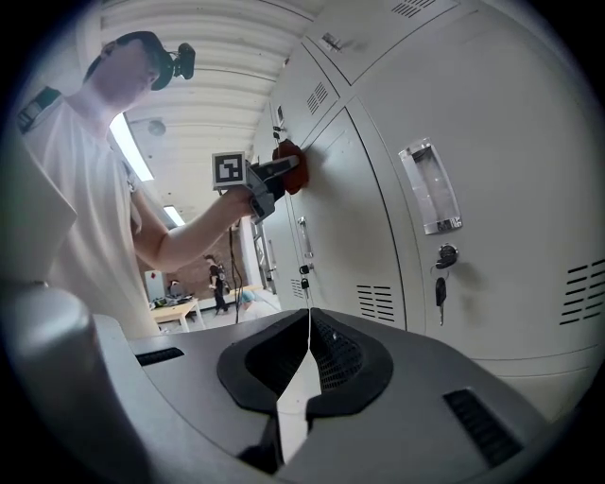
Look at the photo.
The estimated distance from the cloth at (296, 178) to the lockers at (379, 216) is 22 cm.
From where the picture was taken, the cloth at (296, 178) is about 33 cm away.
The spot at (332, 307) is at a depth of 31 cm.
The distance from the spot at (332, 307) to the spot at (302, 161) is 36 cm.
